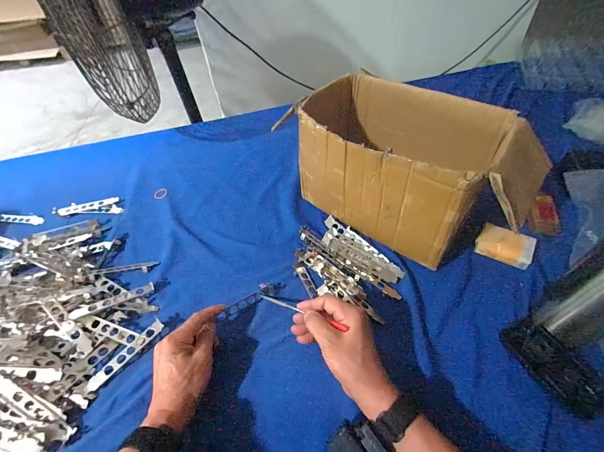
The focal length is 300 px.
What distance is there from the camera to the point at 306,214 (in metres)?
0.582

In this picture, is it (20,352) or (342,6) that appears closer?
(20,352)

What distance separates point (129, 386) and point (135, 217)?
0.350m

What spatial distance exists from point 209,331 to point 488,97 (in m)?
0.959

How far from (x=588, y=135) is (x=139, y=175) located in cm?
103.5

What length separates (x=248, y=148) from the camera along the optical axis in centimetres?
78.2

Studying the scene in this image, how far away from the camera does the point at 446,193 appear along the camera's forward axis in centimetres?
37.3

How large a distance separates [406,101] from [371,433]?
1.694 feet

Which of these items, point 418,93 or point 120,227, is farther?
point 120,227

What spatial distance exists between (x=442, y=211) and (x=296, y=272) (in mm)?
242

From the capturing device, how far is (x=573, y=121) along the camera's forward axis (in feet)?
2.184

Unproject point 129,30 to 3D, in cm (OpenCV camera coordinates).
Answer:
(-38.5, -43.8, 66.4)

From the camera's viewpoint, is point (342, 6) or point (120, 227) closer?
point (120, 227)

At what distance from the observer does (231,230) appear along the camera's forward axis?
0.591 m

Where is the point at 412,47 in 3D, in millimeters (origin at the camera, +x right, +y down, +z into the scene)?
(413, -670, 1114)

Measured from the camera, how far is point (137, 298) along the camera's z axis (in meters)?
0.491

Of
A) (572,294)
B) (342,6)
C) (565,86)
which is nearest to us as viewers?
(572,294)

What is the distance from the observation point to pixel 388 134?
596 mm

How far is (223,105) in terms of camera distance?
1.157 m

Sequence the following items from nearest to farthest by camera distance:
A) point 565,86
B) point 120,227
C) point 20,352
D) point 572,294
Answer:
point 572,294 < point 20,352 < point 120,227 < point 565,86

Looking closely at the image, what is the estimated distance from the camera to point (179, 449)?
0.317 meters

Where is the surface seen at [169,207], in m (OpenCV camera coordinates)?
(-0.288, -0.041, 0.647)

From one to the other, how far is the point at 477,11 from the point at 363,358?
1266 mm
